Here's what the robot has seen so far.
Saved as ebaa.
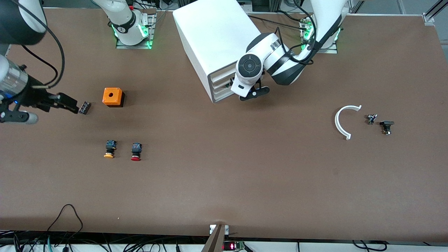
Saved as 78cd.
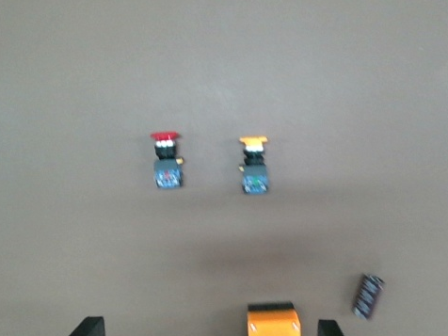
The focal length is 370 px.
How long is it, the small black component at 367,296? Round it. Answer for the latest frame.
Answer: 7 centimetres.
